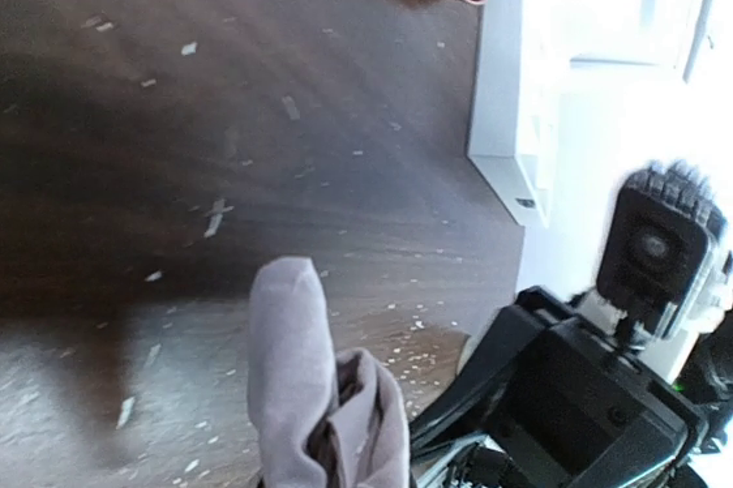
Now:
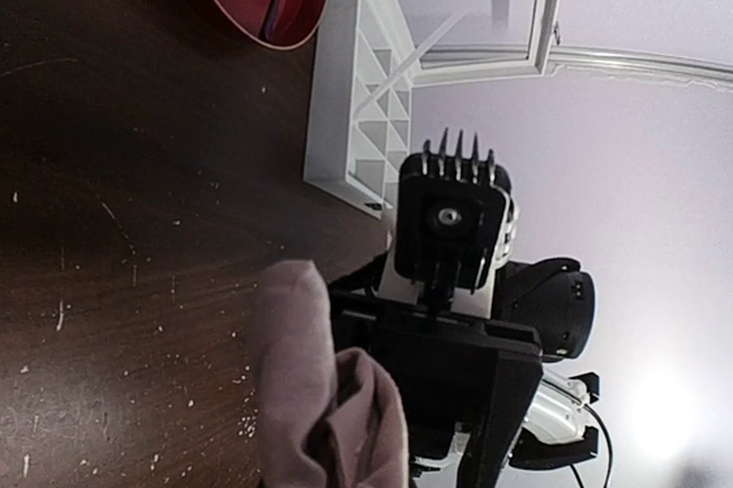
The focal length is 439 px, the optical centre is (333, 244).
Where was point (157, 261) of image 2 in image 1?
[332, 190]
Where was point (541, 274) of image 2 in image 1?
moved
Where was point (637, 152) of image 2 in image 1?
out of view
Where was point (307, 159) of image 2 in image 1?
[472, 134]
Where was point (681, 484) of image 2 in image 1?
out of view
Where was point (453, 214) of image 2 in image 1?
moved
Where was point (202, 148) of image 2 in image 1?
[388, 80]
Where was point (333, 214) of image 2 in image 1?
[486, 203]
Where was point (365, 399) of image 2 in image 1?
on the gripper
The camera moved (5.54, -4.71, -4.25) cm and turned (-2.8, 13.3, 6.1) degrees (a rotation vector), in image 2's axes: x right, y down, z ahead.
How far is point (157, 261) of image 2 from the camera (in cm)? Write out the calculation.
Same point in image 1: (332, 190)
Lens distortion: too large to triangulate
Depth by eye: about 26.2 cm
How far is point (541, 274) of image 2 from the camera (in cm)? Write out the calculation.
Same point in image 1: it moved, so can't triangulate
Depth by eye: about 24.4 cm
